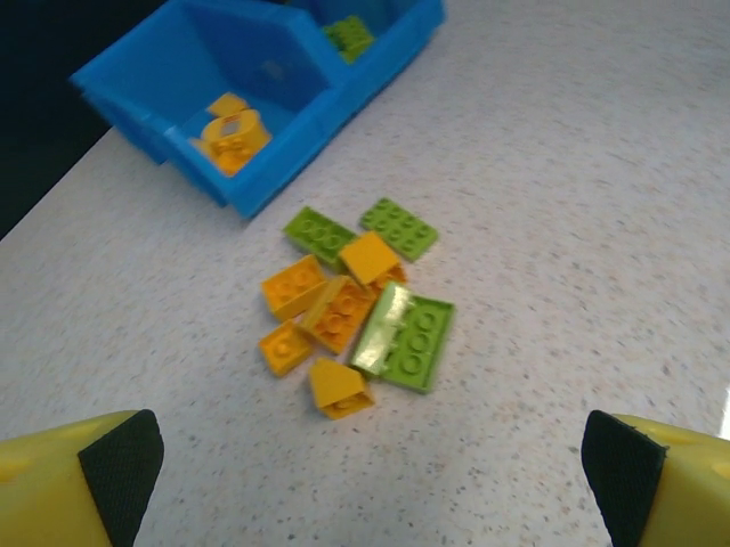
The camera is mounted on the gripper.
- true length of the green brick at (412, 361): 6.4cm
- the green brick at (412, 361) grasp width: 3.1cm
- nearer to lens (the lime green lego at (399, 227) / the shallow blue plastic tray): the lime green lego
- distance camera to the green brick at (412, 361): 29.7cm
